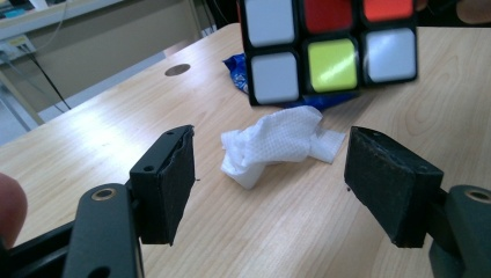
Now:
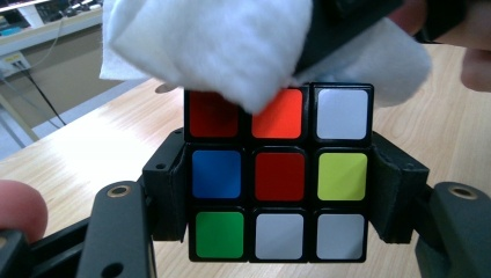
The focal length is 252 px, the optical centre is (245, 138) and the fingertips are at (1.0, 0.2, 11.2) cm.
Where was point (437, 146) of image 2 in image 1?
[466, 131]
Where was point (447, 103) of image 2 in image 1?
[475, 88]
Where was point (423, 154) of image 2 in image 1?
[451, 139]
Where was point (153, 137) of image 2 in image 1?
[165, 119]
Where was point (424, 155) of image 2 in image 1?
[452, 140]
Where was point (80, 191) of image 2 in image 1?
[92, 172]
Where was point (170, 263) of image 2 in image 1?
[195, 236]
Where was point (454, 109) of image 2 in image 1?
[483, 94]
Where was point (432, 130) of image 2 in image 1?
[460, 115]
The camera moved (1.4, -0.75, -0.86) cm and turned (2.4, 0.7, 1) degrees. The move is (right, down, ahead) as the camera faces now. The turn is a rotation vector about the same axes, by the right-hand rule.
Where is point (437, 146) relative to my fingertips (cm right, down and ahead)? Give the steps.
In image 1: (466, 131)
Lens distortion: small
With the camera's turn undone = (466, 131) rotated by (-2.4, -0.7, -1) degrees = (460, 138)
Parallax in x = 460 - 437 = 23 px
Pixels from centre = 460 - 245 = 215 px
Depth = (focal length * move right - pixels from centre * move ahead) / parallax = (252 * 1.4 - 215 * (-0.86)) / 23 = (352.8 - (-184.9)) / 23 = 537.7 / 23 = 23.4 cm
Right of the camera: about 18.0 cm
Down from the camera: about 0.7 cm
From the fingertips = (right, down, depth) - fingertips = (18.0, 0.7, 23.4) - (1.0, 0.2, 11.2) = (17.0, 0.5, 12.2) cm
Between the fingers? no
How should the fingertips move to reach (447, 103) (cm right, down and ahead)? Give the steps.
In image 1: (475, 88)
Lens distortion: small
With the camera's turn undone = (475, 88) rotated by (-2.4, -0.7, -1) degrees = (467, 95)
Parallax in x = 467 - 447 = 20 px
Pixels from centre = 467 - 245 = 222 px
Depth = (focal length * move right - pixels from centre * move ahead) / parallax = (252 * 1.4 - 222 * (-0.86)) / 20 = (352.8 - (-190.92)) / 20 = 543.72 / 20 = 27.2 cm
Right of the camera: about 22.1 cm
Down from the camera: about -3.9 cm
From the fingertips = (right, down, depth) - fingertips = (22.1, -3.9, 27.2) - (1.0, 0.2, 11.2) = (21.1, -4.1, 16.0) cm
Between the fingers? no
